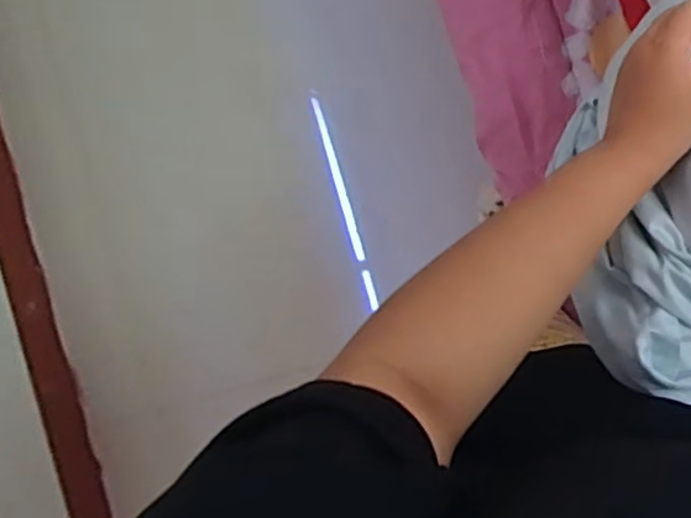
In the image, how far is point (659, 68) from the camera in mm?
415

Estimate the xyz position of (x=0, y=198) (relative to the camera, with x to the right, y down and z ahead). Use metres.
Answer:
(-0.610, -0.120, 1.534)

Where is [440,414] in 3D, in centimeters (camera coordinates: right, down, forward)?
(5.3, 8.3, 39.4)

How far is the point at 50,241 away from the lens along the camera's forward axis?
1.655 meters

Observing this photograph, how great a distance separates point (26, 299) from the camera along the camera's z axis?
1.547 m

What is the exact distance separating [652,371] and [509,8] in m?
0.484

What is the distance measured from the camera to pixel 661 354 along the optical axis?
1.379 feet

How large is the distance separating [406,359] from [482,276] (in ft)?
0.195

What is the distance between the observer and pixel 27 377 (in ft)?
4.870

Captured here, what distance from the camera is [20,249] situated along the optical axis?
5.074ft

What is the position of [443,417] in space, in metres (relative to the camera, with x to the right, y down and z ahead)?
(0.055, 0.084, 0.396)

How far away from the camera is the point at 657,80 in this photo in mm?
415

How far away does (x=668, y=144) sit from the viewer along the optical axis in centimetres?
40.8

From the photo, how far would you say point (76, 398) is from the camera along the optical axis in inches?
64.96

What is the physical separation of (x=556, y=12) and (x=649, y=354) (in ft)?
1.537
